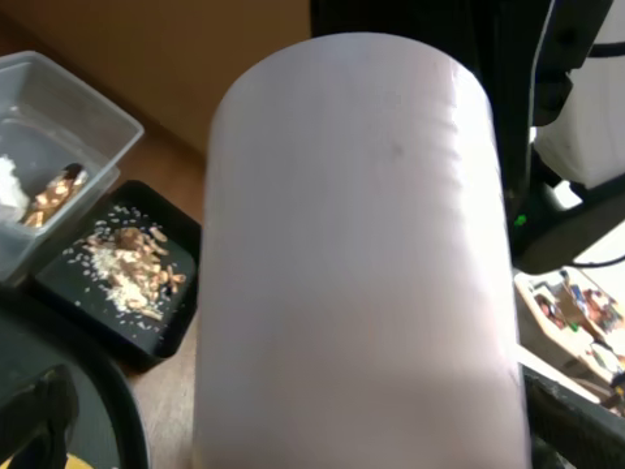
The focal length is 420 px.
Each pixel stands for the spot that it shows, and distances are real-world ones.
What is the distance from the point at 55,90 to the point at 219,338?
2.216 feet

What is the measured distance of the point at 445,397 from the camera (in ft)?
0.224

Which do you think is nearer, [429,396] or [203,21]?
[429,396]

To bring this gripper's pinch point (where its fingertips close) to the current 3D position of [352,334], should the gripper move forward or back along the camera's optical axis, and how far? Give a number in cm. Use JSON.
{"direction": "back", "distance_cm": 2.6}

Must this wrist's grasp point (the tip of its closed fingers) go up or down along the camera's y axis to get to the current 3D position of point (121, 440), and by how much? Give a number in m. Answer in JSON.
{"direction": "down", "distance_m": 0.169}

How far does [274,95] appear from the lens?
0.088m

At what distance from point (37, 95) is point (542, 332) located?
3001mm

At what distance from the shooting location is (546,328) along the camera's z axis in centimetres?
279.1

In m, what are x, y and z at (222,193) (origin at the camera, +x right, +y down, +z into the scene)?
(-0.019, -0.009, 0.088)

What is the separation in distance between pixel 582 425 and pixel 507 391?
11mm

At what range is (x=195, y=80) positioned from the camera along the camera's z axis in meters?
0.837

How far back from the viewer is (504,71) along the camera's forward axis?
0.370 ft

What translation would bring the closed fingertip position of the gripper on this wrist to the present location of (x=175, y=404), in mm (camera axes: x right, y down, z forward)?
(-151, 162, 381)

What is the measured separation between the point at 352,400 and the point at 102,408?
17.09 inches

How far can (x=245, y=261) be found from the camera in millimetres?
79

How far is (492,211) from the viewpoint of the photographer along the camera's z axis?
0.287 feet

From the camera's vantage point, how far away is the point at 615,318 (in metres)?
3.043

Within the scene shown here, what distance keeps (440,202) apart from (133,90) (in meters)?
0.920

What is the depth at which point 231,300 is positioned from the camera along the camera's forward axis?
0.259ft

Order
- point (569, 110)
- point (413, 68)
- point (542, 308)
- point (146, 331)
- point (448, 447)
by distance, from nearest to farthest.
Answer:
point (448, 447) < point (413, 68) < point (569, 110) < point (146, 331) < point (542, 308)

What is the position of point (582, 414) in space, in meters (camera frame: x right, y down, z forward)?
(0.044, 0.029, 0.071)

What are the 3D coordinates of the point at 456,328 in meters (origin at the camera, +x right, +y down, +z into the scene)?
(0.024, 0.016, 0.072)

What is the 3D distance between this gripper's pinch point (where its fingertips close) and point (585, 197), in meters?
0.327

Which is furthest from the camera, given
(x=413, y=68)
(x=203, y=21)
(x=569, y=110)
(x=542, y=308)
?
(x=542, y=308)

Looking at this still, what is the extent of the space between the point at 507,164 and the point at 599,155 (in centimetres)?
26.4

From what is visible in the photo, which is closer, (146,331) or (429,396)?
(429,396)

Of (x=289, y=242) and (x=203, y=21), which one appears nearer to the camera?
(x=289, y=242)
